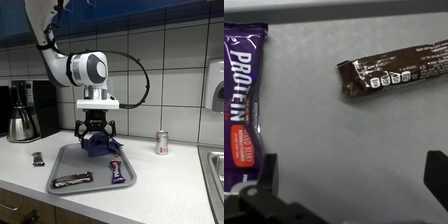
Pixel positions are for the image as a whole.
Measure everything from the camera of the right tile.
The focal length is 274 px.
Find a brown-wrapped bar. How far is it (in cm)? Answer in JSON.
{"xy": [421, 64], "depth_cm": 22.2}
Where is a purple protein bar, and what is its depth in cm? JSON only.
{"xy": [239, 94], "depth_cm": 21.5}
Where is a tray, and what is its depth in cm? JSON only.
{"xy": [320, 131], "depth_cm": 25.6}
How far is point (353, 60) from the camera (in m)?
0.228
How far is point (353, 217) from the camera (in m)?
0.271
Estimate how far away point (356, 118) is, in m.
0.256
